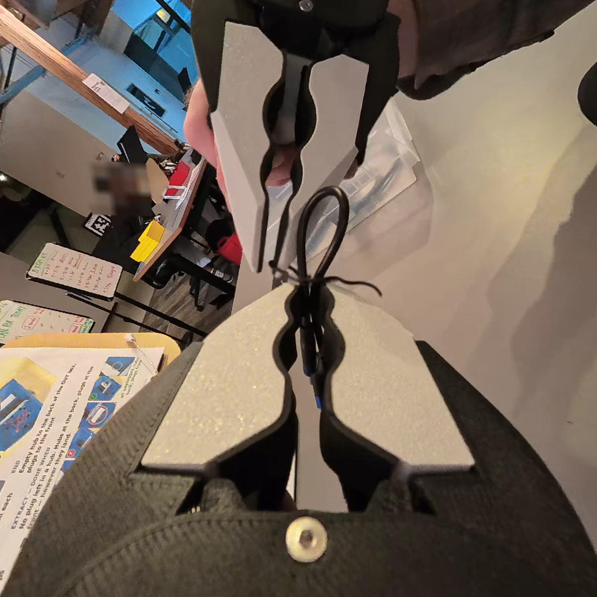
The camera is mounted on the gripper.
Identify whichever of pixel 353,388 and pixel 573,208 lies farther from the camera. Pixel 573,208
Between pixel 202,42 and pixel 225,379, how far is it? 136 millimeters
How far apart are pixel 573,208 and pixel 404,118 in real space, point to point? 367 millimeters
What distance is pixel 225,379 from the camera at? 81 millimeters
